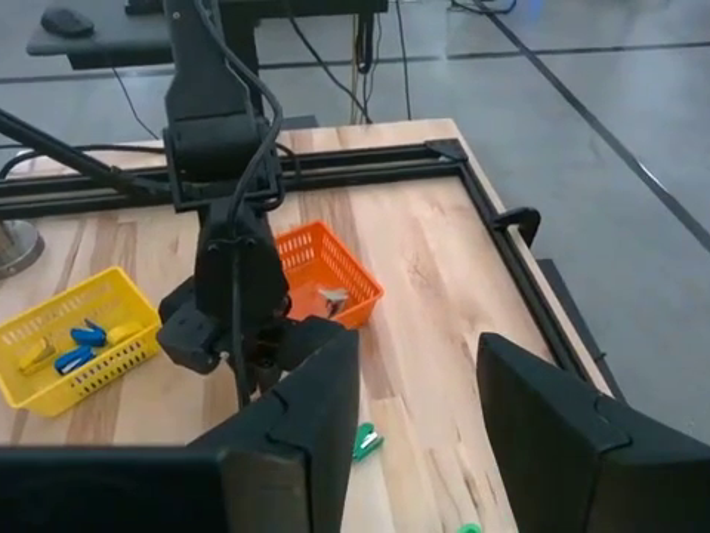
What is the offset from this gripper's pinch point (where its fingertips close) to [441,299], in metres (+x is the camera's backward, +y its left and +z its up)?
(-0.512, -0.098, -0.024)

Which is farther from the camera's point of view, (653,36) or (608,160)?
(653,36)

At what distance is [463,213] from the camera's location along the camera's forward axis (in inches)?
28.98

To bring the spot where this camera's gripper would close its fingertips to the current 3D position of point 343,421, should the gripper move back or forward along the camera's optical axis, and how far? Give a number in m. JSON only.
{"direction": "back", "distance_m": 0.025}

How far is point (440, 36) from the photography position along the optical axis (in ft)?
11.057

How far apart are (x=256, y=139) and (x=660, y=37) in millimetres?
4144

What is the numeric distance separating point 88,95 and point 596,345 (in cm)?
276.2

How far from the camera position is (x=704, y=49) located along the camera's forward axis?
10.755ft

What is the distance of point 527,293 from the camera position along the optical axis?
2.019ft

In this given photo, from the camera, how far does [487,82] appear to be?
2900 millimetres

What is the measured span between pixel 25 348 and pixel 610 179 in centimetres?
235.5

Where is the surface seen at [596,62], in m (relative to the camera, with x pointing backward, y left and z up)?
(-3.107, -1.605, 1.349)

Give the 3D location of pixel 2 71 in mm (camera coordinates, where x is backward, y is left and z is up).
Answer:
(-2811, 2012, 1111)

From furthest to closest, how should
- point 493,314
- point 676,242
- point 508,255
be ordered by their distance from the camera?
point 676,242 → point 508,255 → point 493,314

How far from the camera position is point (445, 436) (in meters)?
0.495

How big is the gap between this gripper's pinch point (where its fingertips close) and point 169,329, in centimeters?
33.9

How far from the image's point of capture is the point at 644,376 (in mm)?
1500

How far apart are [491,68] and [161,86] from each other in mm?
1984

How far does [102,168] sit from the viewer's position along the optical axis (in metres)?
0.692

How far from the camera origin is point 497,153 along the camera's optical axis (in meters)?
2.365

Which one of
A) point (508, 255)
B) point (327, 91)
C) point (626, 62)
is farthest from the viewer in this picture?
point (626, 62)

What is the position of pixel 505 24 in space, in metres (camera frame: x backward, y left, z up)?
(-3.536, -1.124, 1.808)

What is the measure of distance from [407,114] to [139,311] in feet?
7.487

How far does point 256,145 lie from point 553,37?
371.5 centimetres

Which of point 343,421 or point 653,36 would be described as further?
point 653,36

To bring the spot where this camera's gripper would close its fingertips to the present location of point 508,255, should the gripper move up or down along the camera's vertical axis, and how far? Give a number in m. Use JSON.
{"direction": "up", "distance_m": 0.034}

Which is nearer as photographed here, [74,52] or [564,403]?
[564,403]
